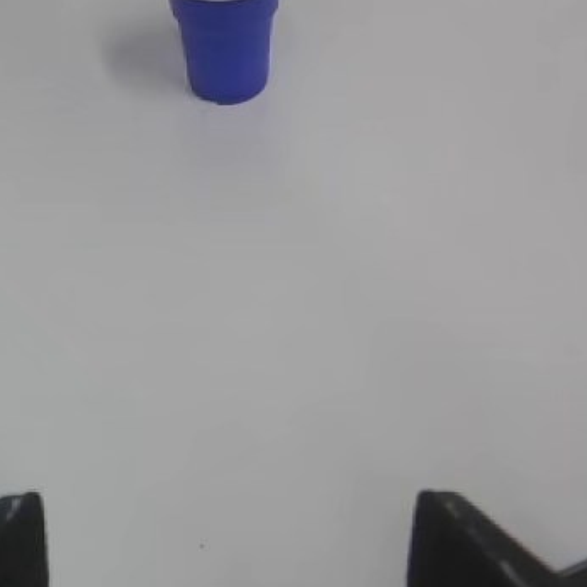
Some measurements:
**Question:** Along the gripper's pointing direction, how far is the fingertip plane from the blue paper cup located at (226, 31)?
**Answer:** 397 mm.

